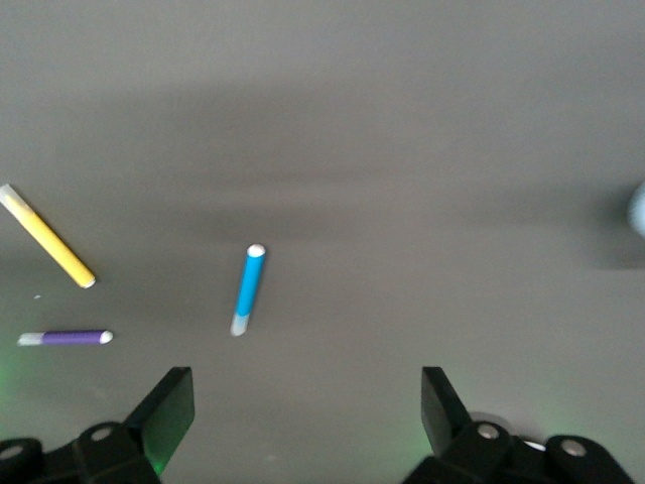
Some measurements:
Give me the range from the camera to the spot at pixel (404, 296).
About 41.4 centimeters
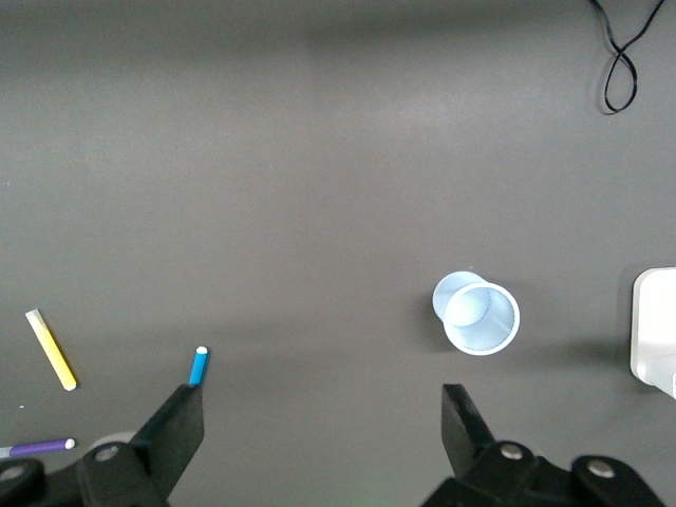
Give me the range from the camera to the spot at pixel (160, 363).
About 61.5 centimeters
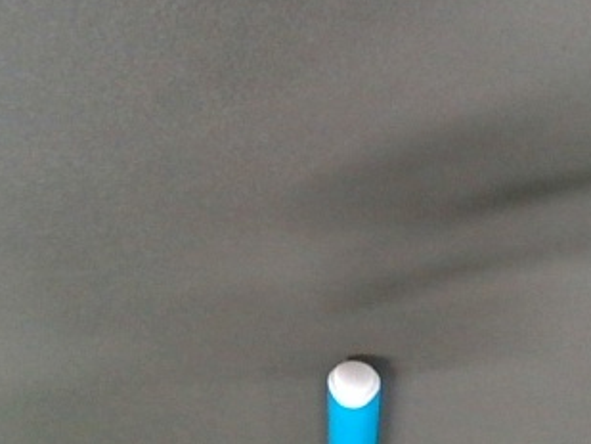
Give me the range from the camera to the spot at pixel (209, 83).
About 16.5 centimeters
